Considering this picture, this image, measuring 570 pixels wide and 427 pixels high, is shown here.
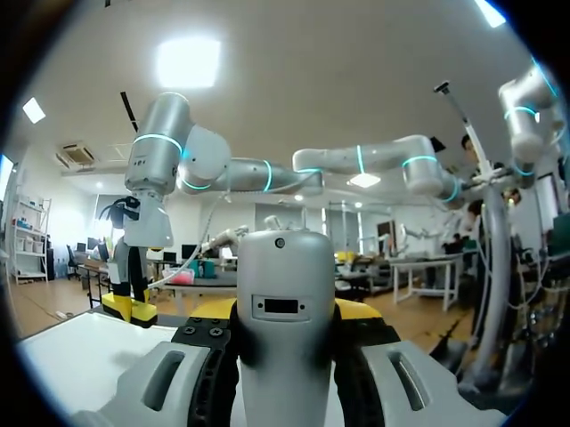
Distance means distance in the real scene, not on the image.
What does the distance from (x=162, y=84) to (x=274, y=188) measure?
1949mm

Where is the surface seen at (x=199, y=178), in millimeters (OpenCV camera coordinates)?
(-179, -84, 342)

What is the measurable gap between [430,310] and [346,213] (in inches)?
136.53

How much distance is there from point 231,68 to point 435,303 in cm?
416.6

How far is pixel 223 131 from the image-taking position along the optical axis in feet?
7.763

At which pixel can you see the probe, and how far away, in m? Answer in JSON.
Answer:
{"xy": [285, 303], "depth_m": 0.073}

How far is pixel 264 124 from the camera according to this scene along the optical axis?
2.326 metres

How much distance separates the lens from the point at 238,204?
15.916ft

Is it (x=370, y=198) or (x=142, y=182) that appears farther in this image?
(x=370, y=198)

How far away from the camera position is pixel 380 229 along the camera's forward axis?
5.079 metres

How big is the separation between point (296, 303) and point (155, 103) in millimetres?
387

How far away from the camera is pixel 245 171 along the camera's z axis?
0.470 meters

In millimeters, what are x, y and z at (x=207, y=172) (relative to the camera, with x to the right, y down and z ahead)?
(-160, -95, 339)

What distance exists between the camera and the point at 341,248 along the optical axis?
193.18 inches

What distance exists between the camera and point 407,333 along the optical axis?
1518 millimetres

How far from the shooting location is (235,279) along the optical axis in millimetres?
1561

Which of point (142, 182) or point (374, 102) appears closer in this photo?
point (142, 182)

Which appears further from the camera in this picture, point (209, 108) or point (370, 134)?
point (370, 134)
